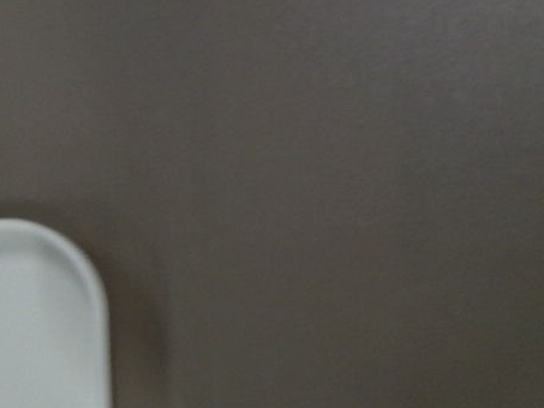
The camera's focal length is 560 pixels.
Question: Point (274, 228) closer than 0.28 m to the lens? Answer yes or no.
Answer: yes

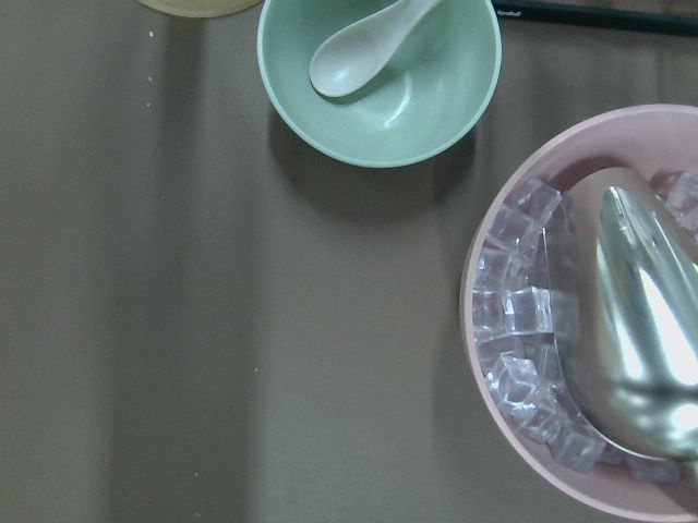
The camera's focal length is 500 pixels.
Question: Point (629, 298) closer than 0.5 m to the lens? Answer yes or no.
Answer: yes

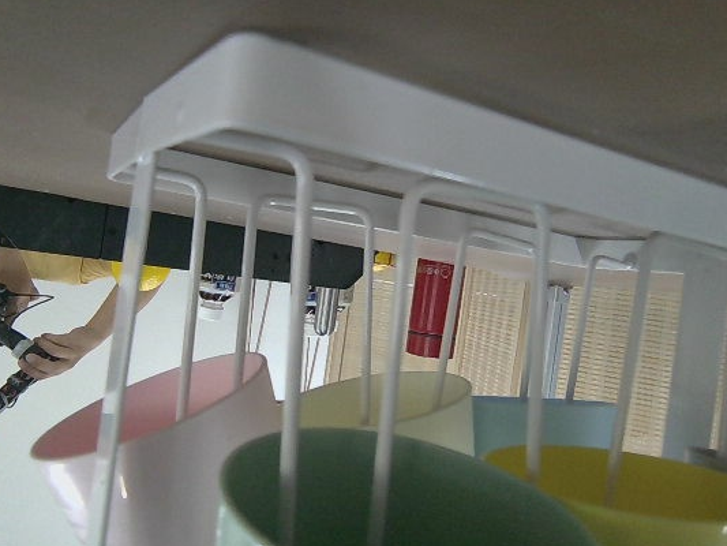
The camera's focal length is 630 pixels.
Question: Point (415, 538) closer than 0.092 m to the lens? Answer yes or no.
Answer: no

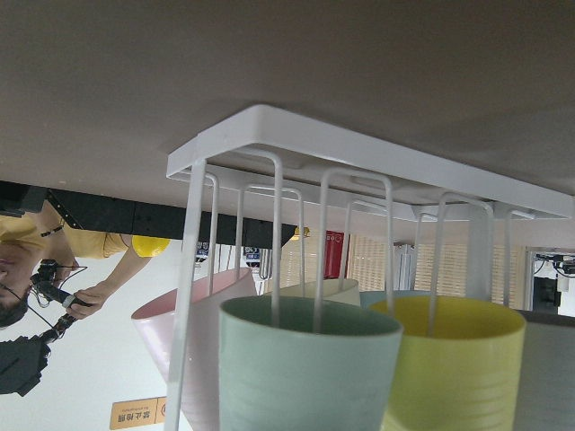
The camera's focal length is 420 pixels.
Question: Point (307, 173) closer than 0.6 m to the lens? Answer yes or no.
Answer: yes

